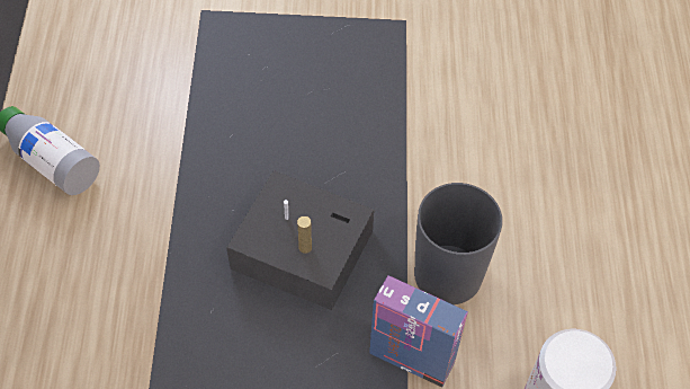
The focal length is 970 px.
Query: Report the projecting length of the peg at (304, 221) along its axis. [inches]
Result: 1.8 in.
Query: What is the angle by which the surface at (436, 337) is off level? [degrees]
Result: 90°.
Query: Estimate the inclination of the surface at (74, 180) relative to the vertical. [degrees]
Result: 0°.
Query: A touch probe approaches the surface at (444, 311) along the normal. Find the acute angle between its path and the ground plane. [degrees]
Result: 90°.
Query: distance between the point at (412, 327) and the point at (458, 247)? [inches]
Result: 6.9 in.
